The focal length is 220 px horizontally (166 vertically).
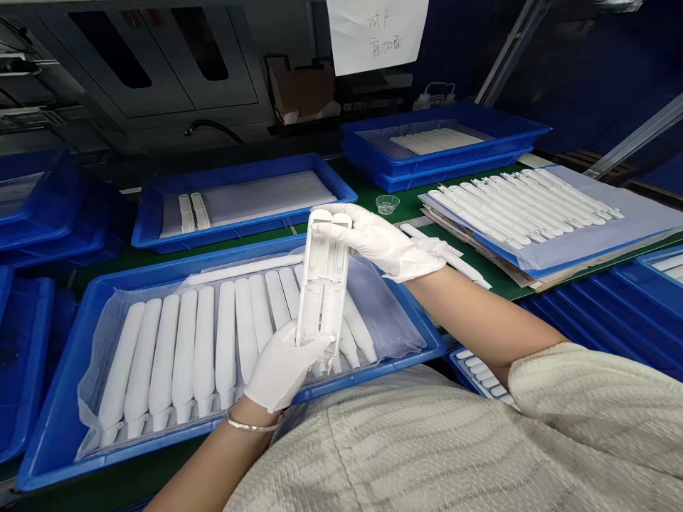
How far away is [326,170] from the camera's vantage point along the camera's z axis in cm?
71.5

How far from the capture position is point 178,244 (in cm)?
52.6

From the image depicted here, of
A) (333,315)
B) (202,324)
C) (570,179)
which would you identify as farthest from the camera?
(570,179)

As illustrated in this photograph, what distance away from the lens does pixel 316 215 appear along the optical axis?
0.250 metres

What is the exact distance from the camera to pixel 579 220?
1.684 ft

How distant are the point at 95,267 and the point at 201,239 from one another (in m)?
0.314

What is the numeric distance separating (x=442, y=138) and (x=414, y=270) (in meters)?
0.848

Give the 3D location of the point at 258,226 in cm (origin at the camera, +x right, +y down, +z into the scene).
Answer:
(-20.9, -9.8, 55.3)

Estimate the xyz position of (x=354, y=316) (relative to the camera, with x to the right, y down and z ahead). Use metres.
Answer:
(0.024, 0.150, 0.412)

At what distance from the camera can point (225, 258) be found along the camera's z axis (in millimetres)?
517

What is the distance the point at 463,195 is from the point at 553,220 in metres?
0.210

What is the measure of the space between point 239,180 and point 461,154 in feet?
2.332

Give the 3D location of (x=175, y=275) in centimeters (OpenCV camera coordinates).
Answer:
(-37.5, 5.7, 49.5)

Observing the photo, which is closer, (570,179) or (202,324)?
(202,324)

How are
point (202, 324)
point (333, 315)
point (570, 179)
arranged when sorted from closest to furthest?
1. point (333, 315)
2. point (202, 324)
3. point (570, 179)

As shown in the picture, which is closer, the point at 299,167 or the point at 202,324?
the point at 202,324

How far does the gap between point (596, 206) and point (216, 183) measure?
3.520ft

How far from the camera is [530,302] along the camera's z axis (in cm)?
96.6

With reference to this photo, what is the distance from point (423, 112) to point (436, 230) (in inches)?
29.28

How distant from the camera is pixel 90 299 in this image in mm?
414

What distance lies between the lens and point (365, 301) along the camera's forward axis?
1.467 ft

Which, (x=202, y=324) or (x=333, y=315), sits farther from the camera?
(x=202, y=324)

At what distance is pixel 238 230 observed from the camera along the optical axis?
0.550 m
